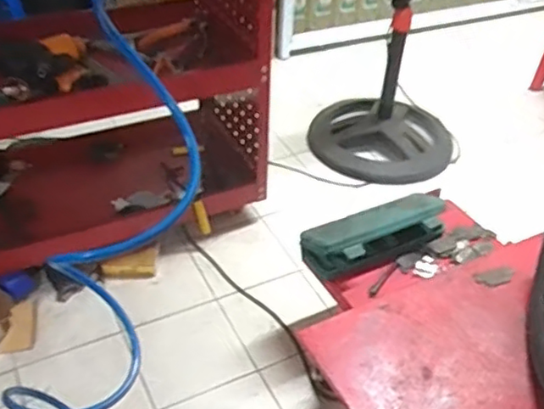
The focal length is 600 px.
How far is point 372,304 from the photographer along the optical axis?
3.357 ft

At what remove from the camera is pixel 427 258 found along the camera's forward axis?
110.4cm

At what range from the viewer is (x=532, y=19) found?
80.06 inches

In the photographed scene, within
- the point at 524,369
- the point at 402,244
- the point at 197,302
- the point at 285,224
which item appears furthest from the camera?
the point at 285,224

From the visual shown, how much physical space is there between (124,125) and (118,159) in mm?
82

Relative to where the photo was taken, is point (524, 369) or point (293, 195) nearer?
point (524, 369)

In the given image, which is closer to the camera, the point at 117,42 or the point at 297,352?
the point at 117,42

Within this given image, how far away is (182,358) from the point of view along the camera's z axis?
3.741ft

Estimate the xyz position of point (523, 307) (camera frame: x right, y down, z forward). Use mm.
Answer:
(436, 180, 1020)

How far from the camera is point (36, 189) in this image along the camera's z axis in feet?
4.63

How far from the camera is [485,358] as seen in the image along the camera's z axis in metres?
0.94

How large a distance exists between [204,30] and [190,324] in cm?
59.8

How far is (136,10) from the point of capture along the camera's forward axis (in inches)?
56.79

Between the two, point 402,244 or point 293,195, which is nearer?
point 402,244

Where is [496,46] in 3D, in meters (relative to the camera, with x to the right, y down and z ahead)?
(0.734, -0.507, 1.988)

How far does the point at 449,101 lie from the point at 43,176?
1165mm

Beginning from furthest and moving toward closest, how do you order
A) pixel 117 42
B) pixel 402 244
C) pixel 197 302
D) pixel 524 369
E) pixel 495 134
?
pixel 495 134, pixel 197 302, pixel 402 244, pixel 524 369, pixel 117 42

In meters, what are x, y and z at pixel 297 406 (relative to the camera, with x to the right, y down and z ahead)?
(0.048, 0.365, 1.059)

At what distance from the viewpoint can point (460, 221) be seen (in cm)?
118.3

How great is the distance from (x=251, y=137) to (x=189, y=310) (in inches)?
16.79

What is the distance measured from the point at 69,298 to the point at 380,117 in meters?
0.91

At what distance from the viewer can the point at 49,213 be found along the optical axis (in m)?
1.39

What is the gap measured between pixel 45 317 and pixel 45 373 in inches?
5.66
